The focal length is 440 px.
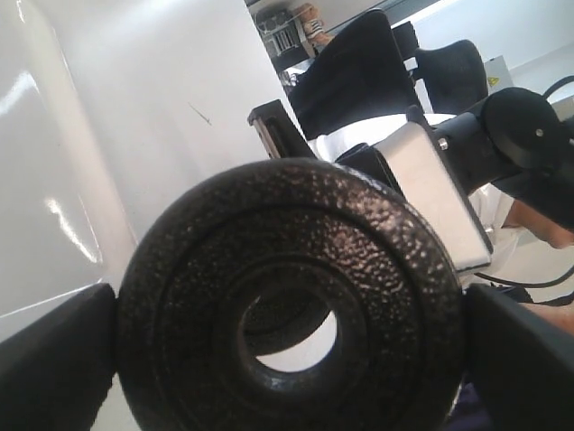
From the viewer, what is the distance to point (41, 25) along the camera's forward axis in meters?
0.282

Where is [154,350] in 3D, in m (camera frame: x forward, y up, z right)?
(0.117, -0.035, -0.034)

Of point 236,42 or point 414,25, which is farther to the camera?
point 414,25

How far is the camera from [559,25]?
3426mm

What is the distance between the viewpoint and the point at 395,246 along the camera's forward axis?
117 mm

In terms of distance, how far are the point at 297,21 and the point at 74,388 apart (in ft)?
9.514

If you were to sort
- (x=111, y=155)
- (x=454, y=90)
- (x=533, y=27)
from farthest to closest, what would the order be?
(x=533, y=27) → (x=454, y=90) → (x=111, y=155)

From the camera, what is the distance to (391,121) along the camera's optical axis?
0.891 meters

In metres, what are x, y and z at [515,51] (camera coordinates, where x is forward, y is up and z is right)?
(3.534, 1.312, 1.825)

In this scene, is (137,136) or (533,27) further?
(533,27)

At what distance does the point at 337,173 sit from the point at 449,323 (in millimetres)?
48

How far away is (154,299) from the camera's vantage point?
11.6cm

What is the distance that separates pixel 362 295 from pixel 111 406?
17.3 cm

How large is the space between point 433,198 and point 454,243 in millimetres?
24

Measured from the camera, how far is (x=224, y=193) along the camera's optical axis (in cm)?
11.7

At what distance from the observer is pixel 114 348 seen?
114 mm

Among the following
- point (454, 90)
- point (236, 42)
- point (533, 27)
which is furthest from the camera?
point (533, 27)

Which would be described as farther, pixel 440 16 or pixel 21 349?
pixel 440 16

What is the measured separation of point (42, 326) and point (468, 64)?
1.177m

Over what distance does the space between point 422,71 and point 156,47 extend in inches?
39.37

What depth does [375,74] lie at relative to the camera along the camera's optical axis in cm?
117.5

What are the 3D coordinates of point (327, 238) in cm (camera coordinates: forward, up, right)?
(11.8, -0.6, 1.1)

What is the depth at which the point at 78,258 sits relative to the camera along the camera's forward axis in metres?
0.242
